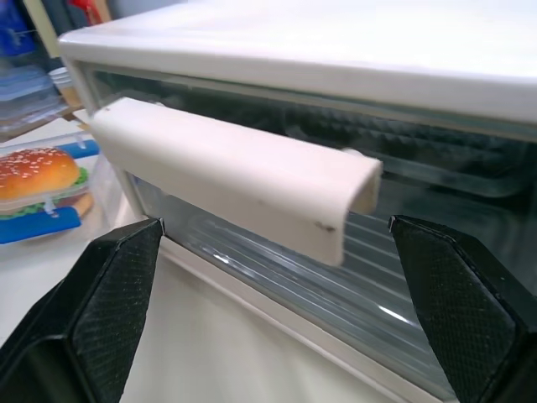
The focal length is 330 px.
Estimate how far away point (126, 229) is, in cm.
8.8
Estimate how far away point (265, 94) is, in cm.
13.1
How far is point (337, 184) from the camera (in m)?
0.093
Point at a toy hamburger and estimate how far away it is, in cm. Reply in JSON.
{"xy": [37, 176], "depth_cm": 33.1}
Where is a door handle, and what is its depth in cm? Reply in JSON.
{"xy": [234, 180], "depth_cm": 10.6}
